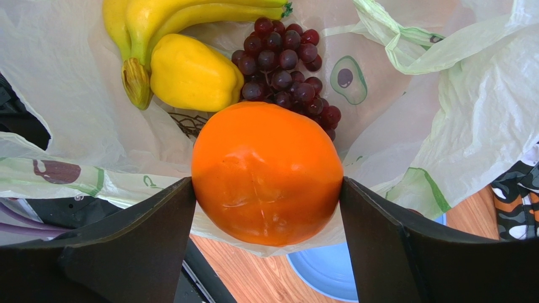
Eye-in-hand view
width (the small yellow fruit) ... 90 millimeters
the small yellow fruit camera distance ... 261 millimeters
